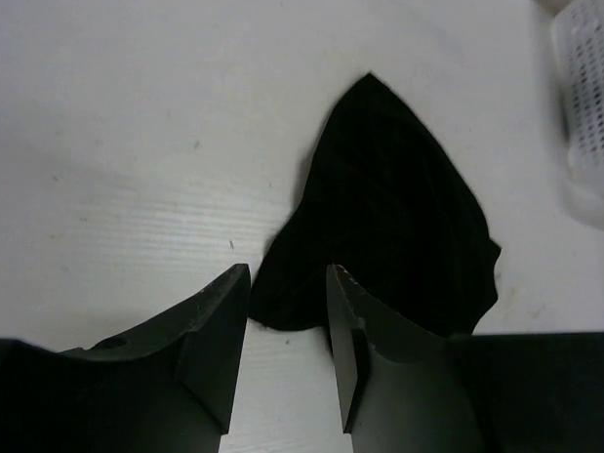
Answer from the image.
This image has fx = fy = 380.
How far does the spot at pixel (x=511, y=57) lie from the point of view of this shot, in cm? 50 centimetres
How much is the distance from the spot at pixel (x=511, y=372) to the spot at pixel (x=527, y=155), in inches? 21 inches
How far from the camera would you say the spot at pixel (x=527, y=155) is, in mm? 478 millimetres
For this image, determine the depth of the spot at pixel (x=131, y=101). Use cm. 21 centimetres
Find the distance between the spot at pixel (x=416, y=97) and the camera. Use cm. 36 centimetres
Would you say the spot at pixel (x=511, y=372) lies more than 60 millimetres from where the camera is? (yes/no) no
